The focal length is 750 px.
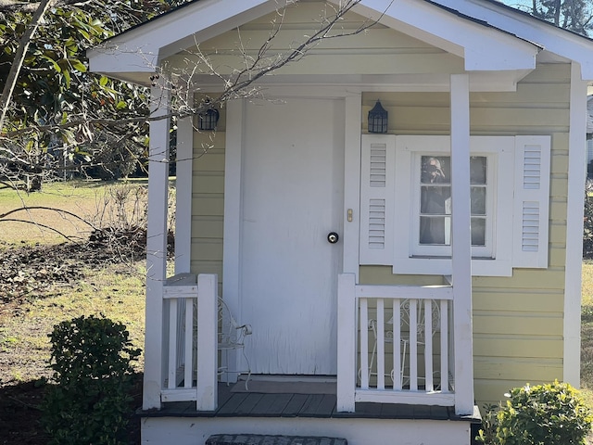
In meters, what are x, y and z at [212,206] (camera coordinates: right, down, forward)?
(-0.63, -0.12, 5.70)

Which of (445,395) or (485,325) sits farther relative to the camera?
(485,325)

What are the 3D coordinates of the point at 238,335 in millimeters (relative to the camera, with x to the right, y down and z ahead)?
(-439, 854, 5727)

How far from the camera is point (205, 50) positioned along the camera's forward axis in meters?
4.74

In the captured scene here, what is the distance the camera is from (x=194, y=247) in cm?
572

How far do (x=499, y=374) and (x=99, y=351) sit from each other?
285cm

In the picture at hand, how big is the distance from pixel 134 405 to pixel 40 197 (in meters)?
15.8

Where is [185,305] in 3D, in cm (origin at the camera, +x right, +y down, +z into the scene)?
(-77, 58, 525)

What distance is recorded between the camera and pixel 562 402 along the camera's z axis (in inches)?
154

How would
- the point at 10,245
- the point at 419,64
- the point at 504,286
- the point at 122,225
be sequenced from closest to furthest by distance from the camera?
the point at 419,64 → the point at 504,286 → the point at 122,225 → the point at 10,245

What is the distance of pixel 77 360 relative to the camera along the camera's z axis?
4.70m

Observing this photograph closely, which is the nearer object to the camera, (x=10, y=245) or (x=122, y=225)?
(x=122, y=225)

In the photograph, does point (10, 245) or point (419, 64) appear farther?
point (10, 245)

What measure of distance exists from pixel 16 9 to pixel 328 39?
194 centimetres

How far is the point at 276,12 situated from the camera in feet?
15.4

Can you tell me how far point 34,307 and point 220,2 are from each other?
664cm

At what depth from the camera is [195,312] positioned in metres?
5.74

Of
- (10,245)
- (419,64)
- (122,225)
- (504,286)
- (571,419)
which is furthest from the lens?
(10,245)

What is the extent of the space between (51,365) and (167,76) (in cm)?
196

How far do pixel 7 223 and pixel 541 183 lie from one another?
47.5 feet

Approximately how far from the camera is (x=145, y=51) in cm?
455

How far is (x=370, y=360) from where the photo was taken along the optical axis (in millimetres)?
5785

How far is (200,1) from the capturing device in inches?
176
